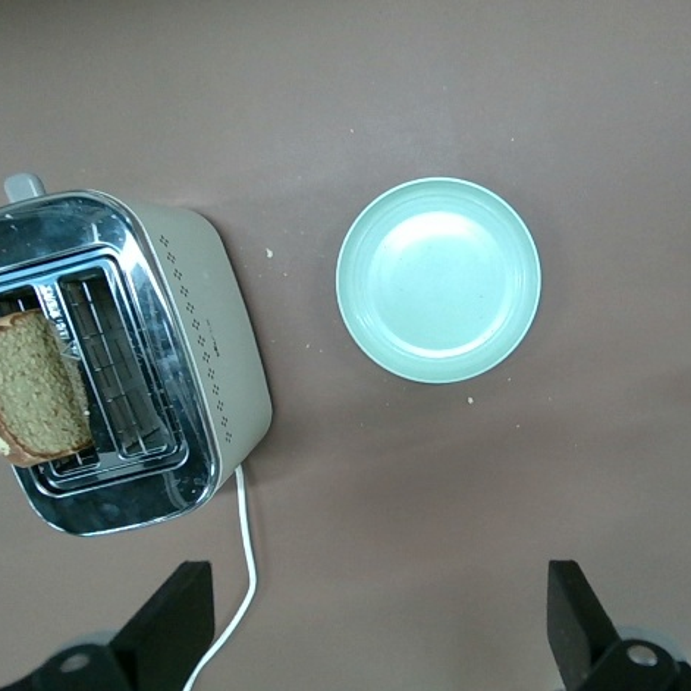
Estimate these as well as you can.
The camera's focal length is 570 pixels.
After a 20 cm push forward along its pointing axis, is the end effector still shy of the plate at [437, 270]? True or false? true
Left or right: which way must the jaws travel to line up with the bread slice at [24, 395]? left
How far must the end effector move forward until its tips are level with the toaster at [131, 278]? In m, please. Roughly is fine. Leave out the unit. 0.24
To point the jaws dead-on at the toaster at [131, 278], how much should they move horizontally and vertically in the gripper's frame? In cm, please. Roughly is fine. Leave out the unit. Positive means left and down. 19, -10
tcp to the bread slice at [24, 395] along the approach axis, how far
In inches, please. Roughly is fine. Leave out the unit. 9
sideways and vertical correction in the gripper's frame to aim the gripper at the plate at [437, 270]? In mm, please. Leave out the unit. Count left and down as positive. -29, -113
